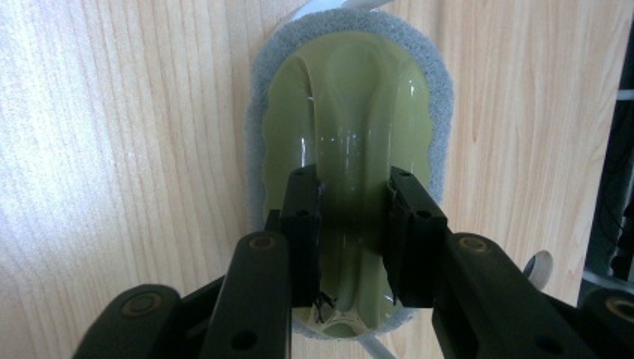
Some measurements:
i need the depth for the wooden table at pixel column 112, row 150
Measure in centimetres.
14 cm
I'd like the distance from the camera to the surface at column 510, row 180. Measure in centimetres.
27 cm
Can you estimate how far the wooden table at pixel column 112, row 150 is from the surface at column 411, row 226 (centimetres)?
13 cm
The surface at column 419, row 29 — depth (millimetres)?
197 mm
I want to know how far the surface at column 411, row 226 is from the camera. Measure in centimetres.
8 cm
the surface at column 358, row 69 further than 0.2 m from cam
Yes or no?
no
